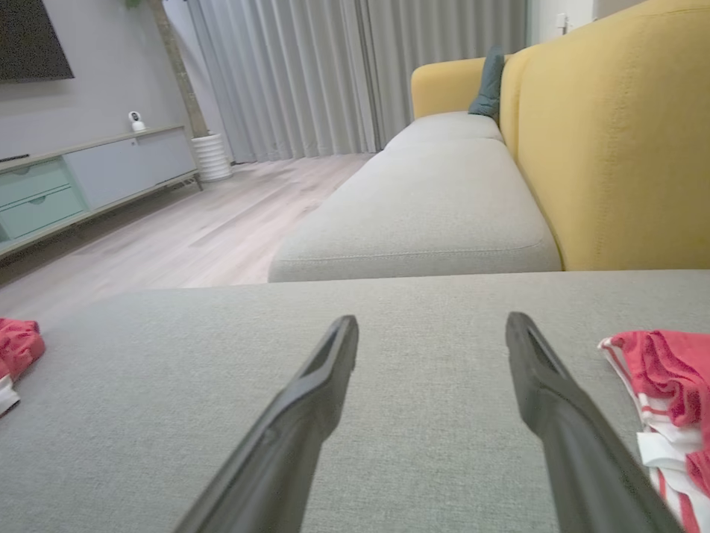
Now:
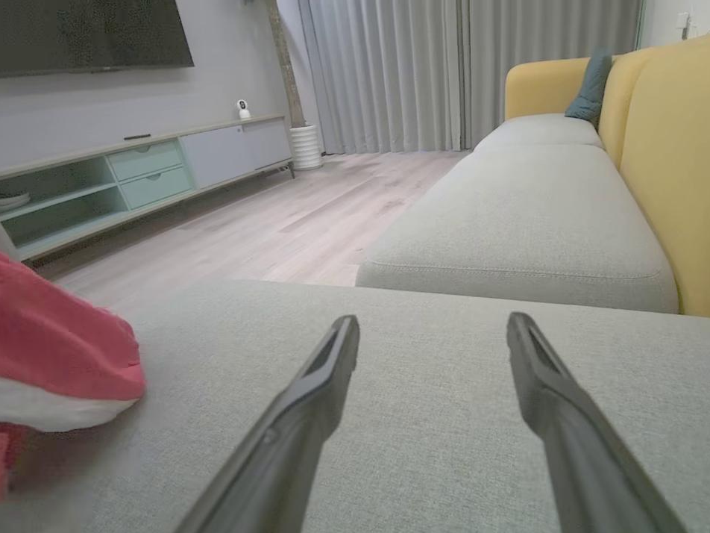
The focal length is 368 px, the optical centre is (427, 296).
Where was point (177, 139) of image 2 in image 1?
[62, 158]
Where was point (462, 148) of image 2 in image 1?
[378, 150]
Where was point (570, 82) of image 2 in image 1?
[470, 81]
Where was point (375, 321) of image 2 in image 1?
[278, 308]
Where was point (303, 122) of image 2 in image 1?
[206, 131]
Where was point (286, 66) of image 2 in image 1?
[180, 73]
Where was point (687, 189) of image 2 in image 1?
[559, 167]
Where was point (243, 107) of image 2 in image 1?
[136, 118]
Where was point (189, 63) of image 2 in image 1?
[68, 75]
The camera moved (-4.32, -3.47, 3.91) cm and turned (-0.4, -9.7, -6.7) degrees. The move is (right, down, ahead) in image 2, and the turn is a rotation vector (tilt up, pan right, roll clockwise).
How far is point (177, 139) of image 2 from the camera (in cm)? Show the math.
Same point in image 1: (62, 158)
Lens distortion: too large to triangulate
Depth by eye ≈ 213.6 cm
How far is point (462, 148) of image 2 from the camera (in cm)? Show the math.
Same point in image 1: (378, 150)
Lens distortion: small
Corrected for the turn = (378, 150) rotated by (0.4, 9.7, 6.7) degrees = (458, 147)
Disparity in x = 458 - 462 = -4 px, too small to triangulate
Depth by eye ≈ 363.9 cm
